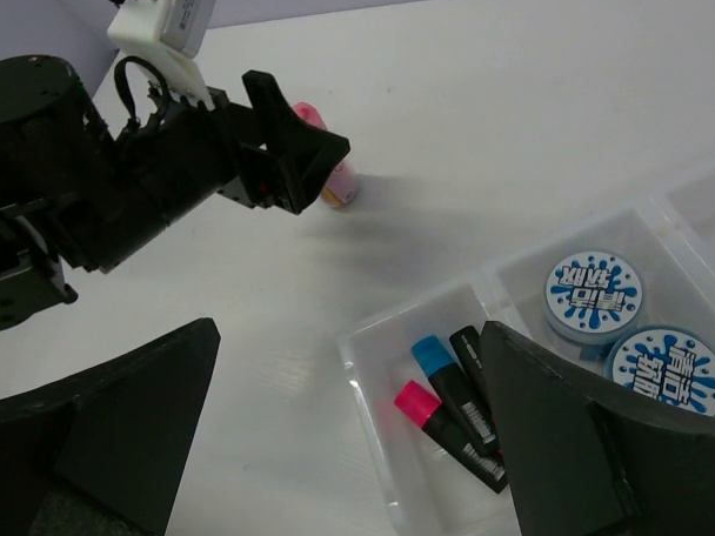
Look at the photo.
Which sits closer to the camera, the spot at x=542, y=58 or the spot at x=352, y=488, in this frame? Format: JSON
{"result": "spot at x=352, y=488"}
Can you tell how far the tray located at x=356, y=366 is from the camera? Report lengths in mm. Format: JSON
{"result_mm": 342}
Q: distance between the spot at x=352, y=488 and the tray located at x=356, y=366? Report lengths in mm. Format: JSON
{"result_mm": 118}
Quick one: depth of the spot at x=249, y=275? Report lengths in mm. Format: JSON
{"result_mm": 514}
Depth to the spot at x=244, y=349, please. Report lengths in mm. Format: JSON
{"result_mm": 478}
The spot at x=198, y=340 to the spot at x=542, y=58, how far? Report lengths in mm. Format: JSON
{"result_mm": 491}
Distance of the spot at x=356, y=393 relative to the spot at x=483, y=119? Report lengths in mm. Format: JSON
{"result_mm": 317}
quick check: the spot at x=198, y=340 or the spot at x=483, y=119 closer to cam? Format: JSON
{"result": "spot at x=198, y=340"}
